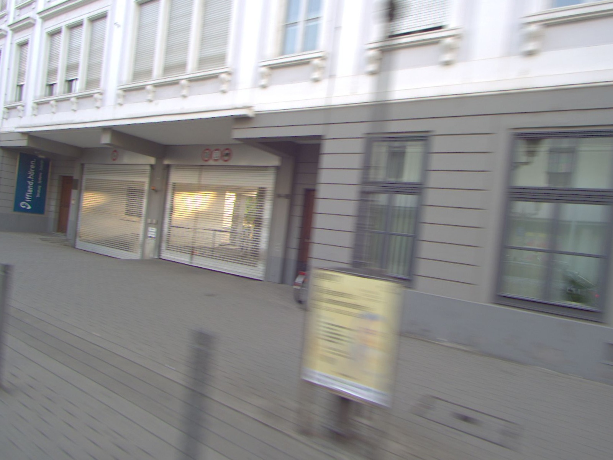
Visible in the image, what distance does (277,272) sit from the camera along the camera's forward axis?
10069 millimetres

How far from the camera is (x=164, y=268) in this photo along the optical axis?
36.0ft

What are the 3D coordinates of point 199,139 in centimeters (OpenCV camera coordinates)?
(-304, -248, 1106)

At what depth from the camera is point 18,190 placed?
16.6 m

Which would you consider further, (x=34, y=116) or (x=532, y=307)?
(x=34, y=116)

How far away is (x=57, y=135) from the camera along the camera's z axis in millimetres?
13613

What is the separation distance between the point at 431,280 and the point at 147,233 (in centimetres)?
1043

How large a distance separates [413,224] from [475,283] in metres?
1.61

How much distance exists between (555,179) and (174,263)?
10676 mm

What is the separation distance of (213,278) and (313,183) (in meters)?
3.58

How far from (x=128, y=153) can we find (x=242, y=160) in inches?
228

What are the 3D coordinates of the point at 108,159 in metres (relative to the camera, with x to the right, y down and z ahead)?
(-7.53, -2.57, 14.97)

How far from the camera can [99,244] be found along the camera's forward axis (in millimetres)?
16940

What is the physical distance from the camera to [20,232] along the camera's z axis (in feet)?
55.0

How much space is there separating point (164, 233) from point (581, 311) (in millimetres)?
11624

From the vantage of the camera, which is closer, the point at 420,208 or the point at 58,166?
the point at 420,208

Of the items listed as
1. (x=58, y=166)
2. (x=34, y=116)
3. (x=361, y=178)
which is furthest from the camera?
(x=58, y=166)

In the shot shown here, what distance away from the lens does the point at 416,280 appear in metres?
6.13

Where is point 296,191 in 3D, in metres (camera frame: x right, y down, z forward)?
(-0.25, -0.98, 10.08)

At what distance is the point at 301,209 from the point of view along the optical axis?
10.00 m

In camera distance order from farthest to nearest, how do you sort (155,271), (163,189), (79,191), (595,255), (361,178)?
1. (79,191)
2. (163,189)
3. (155,271)
4. (361,178)
5. (595,255)

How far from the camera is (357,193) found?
6.83m

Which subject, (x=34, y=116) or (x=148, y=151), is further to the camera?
(x=34, y=116)
